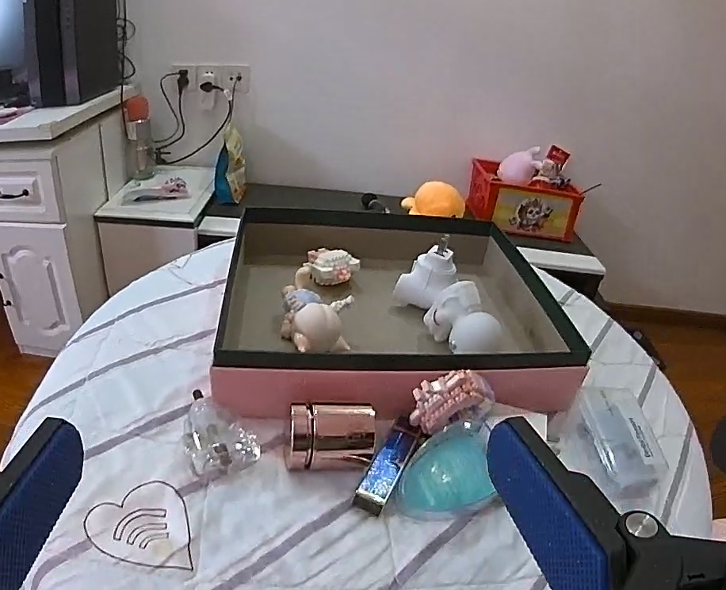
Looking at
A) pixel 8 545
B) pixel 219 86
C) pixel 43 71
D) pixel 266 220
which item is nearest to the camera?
pixel 8 545

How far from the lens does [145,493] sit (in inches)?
10.15

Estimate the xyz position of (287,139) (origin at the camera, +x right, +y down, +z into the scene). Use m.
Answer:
(-0.232, -0.495, 1.485)

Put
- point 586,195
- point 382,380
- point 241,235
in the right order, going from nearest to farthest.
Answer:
point 382,380 → point 241,235 → point 586,195

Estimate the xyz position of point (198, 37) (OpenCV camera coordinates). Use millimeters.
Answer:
(-481, -796, 1291)

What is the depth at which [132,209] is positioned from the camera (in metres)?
1.22

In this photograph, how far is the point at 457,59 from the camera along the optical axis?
1.37 m

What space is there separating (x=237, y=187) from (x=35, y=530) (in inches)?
55.24

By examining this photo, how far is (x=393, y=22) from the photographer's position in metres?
1.31

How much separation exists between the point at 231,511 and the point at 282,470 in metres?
0.04

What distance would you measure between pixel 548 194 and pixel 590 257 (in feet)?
0.76

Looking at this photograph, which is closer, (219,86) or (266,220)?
(266,220)

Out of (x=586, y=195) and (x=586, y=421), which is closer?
(x=586, y=421)

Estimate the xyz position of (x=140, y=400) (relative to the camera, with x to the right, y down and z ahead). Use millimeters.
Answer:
(-158, 77, 320)

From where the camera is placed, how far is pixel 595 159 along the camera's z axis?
1548 mm

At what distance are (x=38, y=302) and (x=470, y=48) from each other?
1.50 m

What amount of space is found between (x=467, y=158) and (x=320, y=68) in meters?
0.55

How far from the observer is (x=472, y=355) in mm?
329

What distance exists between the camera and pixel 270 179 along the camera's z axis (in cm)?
154.7

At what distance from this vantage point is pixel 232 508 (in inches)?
10.40

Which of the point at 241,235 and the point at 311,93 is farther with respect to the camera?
the point at 311,93

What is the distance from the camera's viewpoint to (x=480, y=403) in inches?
12.49

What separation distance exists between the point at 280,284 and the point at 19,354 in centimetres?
127.5
